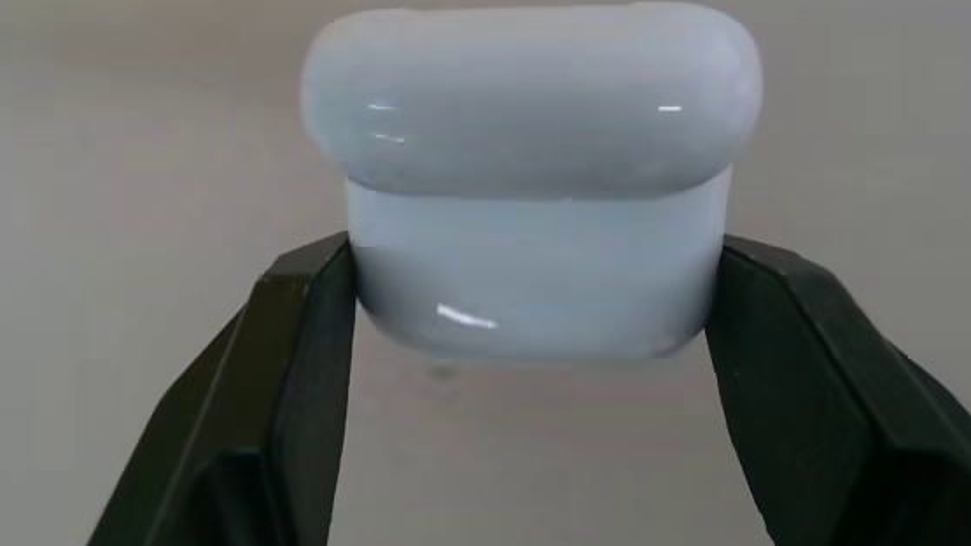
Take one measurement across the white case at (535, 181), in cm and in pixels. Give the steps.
Real size ≈ 4.6 cm
Opposite edges: (349, 181), (728, 181)
Size in pixels = 728 − 349 = 379 px
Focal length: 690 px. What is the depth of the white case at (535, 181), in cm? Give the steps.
Distance = focal length × real size / size in pixels = 690 × 4.6 / 379 = 8.4 cm
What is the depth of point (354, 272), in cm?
9.6
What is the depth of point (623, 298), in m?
0.086
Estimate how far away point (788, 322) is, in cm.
7.3
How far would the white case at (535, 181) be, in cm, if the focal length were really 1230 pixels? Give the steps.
Distance = focal length × real size / size in pixels = 1230 × 4.6 / 379 = 14.9 cm
